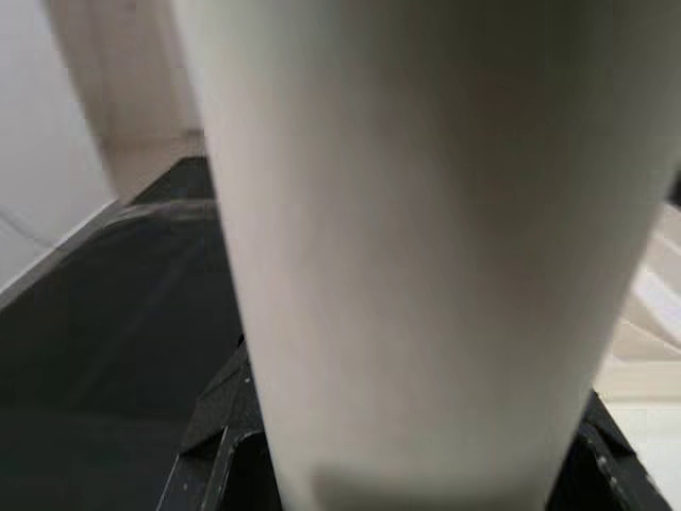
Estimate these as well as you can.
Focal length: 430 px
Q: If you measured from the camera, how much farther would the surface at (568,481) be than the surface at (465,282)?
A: 20 mm
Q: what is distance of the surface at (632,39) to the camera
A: 35 mm
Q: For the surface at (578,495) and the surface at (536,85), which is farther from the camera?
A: the surface at (578,495)
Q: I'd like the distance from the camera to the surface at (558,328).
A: 49 mm
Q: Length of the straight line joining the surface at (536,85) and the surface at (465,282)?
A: 20 mm
